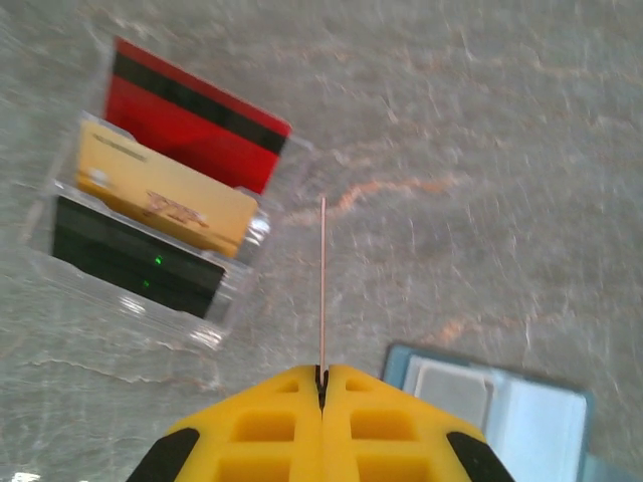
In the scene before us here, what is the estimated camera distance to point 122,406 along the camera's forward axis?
0.724 feet

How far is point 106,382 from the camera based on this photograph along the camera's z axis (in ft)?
0.721

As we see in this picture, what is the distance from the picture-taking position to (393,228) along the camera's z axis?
0.264 meters

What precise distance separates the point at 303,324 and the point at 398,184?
11.3 cm

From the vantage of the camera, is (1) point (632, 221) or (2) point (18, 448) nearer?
(2) point (18, 448)

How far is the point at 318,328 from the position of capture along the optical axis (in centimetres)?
24.8

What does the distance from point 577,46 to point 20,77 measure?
391 mm

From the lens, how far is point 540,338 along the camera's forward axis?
0.924 ft

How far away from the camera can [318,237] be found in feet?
0.828

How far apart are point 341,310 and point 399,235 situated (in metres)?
0.064

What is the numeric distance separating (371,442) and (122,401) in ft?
0.679

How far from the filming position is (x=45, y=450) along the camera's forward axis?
0.211m

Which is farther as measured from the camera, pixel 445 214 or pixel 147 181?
pixel 445 214

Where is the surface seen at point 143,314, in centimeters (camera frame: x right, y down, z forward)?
(-10.0, 4.2, 22.6)

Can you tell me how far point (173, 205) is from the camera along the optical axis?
195 mm

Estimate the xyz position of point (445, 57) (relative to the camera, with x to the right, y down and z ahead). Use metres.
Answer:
(0.093, -0.133, 0.284)

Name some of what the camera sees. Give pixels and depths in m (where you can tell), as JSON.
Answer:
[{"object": "clear tray", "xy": [201, 326]}, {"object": "thin card", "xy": [322, 281]}, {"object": "card holder", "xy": [512, 402], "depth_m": 0.262}]
